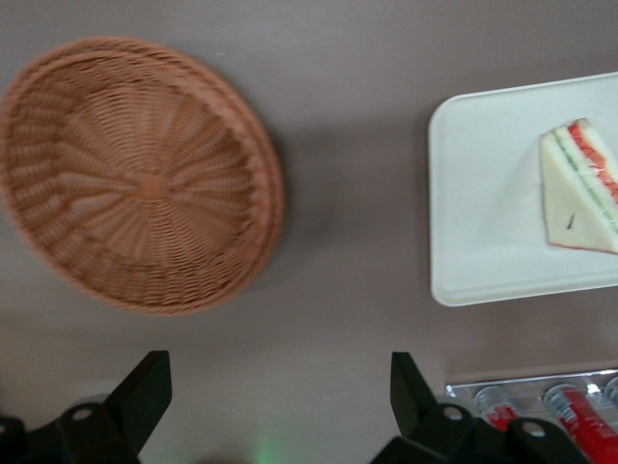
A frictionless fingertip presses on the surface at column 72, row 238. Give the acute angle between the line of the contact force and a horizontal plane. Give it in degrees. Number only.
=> 36
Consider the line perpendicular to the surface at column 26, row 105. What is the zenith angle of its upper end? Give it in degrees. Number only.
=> 60
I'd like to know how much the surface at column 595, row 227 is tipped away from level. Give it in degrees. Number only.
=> 82
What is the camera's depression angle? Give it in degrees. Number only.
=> 66
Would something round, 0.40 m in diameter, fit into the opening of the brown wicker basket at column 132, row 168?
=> No.
